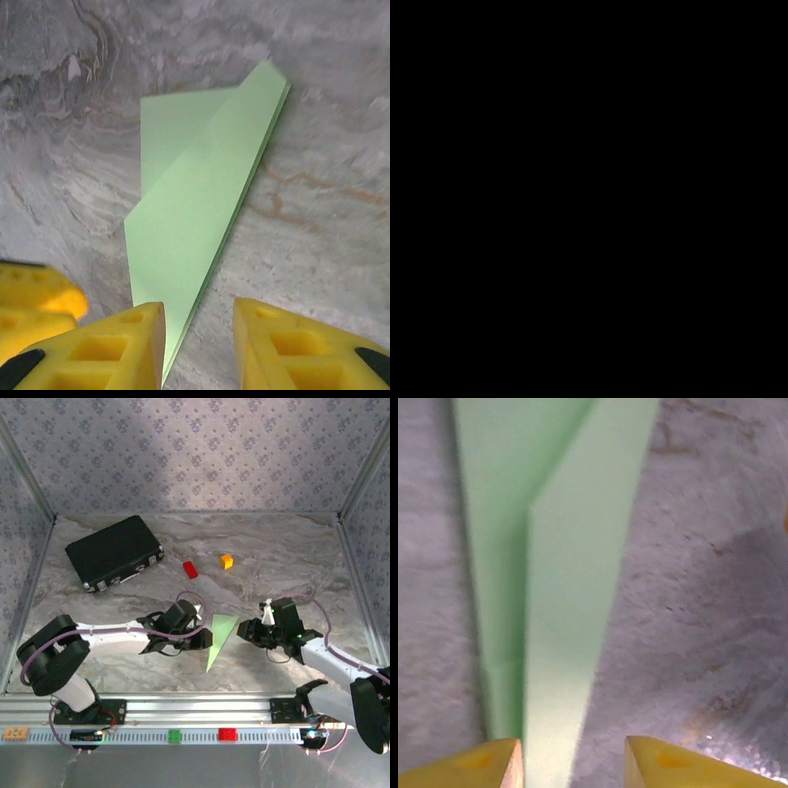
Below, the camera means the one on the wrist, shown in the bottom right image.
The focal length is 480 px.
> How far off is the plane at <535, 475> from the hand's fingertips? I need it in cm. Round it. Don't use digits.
eight centimetres
